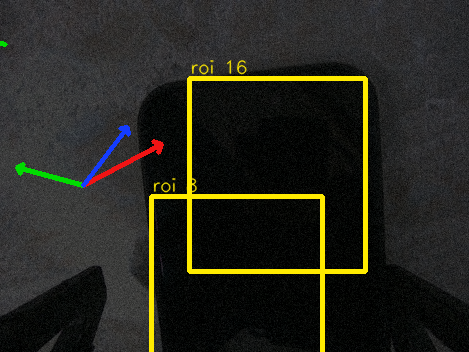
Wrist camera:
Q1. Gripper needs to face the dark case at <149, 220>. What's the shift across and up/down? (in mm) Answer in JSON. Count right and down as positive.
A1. {"right_mm": -34, "down_mm": -14}

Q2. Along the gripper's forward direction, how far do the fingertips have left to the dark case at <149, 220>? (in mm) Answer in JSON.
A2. {"answer_mm": 14}

